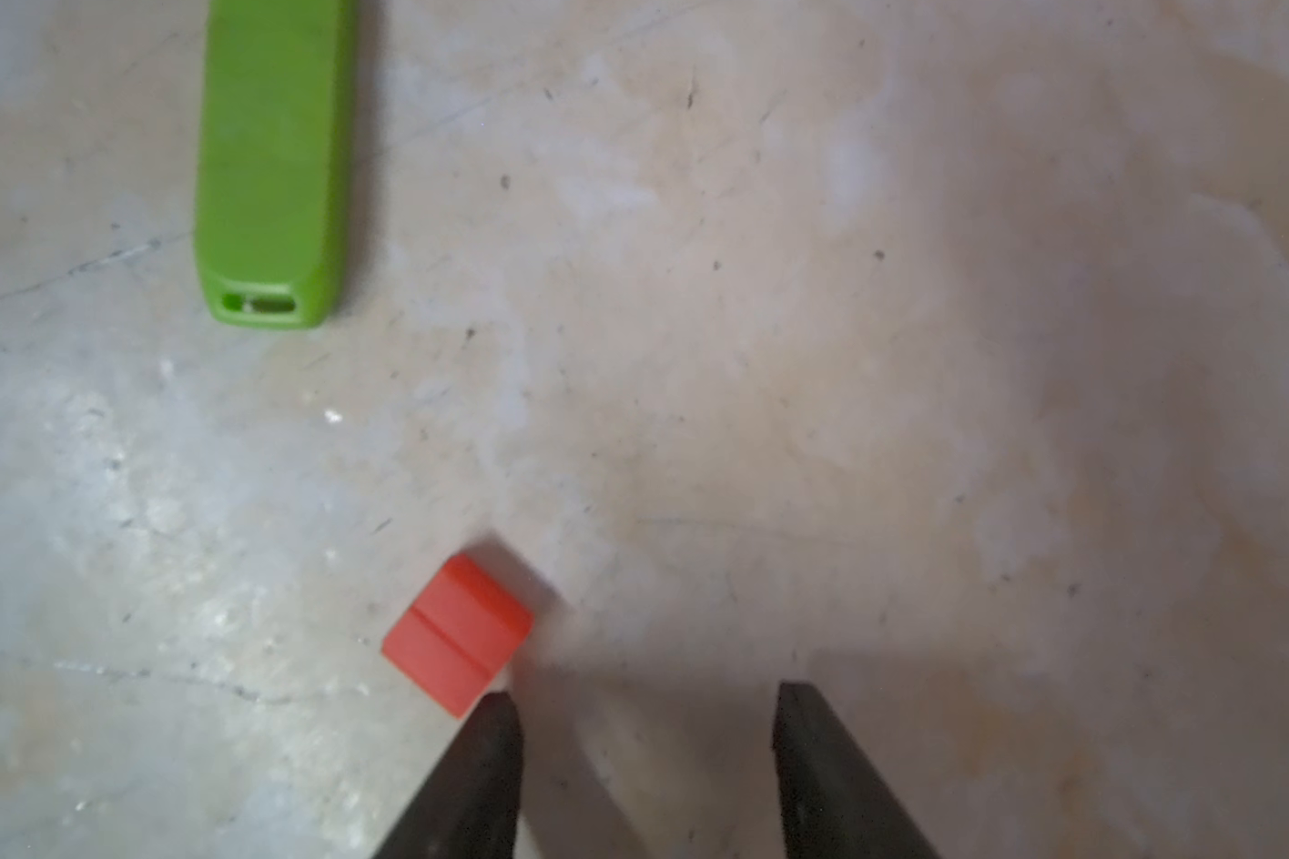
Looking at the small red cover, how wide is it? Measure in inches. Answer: approx. 0.7 in
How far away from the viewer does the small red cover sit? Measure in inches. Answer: approx. 3.6 in
